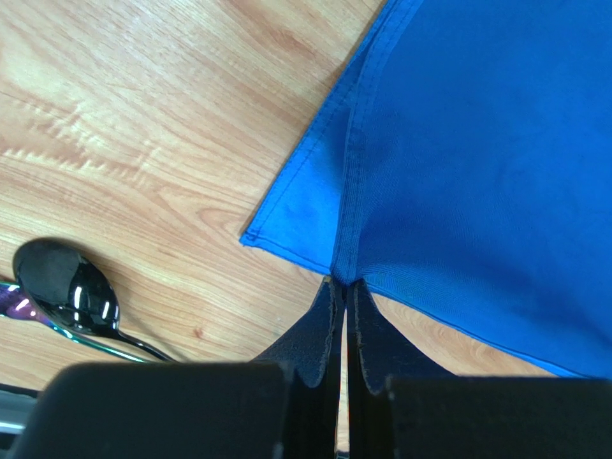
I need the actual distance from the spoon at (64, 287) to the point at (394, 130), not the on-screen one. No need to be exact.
They're about 17 centimeters apart.
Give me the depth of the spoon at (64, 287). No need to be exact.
Maybe 20 centimeters.
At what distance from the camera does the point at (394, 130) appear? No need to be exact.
18 centimeters from the camera.
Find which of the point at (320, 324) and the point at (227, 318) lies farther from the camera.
Looks like the point at (227, 318).
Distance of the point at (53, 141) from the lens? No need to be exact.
Its depth is about 17 centimeters.
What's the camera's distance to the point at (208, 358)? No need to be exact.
Close to 26 centimeters.
